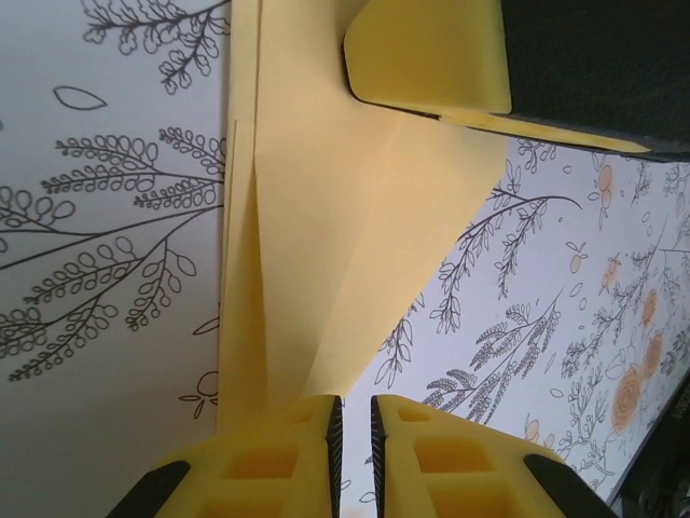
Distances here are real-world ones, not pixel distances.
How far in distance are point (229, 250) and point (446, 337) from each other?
7.8cm

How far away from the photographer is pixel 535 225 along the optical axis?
0.513 feet

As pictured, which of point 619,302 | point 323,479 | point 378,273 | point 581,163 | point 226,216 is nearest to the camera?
point 323,479

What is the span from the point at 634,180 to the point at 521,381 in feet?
0.400

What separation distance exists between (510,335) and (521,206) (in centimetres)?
4.8

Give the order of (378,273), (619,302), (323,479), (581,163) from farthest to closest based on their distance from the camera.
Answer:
(619,302), (581,163), (378,273), (323,479)

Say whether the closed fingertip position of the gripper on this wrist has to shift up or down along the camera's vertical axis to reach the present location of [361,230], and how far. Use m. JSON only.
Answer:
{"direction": "up", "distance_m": 0.042}

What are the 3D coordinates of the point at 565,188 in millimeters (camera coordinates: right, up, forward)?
(87, 28, 167)

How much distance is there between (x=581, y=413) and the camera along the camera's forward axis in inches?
8.18

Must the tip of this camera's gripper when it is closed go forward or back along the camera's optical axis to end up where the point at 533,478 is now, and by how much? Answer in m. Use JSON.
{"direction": "back", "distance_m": 0.037}

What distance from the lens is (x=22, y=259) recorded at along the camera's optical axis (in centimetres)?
6.6

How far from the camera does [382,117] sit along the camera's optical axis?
0.105 m

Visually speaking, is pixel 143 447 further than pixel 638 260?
No

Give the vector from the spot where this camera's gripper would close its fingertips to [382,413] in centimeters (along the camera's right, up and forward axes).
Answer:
(0.5, 0.5, -1.4)

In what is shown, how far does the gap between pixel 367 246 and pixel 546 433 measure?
0.140 metres

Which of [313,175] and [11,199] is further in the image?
[313,175]

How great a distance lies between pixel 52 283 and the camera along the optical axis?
0.069m

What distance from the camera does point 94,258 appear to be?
0.236ft

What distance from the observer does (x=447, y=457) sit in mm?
71

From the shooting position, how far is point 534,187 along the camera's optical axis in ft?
0.502

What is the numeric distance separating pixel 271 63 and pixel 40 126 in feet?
0.142

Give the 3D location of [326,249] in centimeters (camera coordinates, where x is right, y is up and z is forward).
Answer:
(-0.5, 0.2, 10.1)

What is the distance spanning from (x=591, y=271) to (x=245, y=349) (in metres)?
0.168

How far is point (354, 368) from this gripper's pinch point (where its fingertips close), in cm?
1.9

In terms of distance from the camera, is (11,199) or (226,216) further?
(226,216)

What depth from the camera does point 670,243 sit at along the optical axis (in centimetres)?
25.3

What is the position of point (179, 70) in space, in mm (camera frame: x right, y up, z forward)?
(-31, 34, 76)
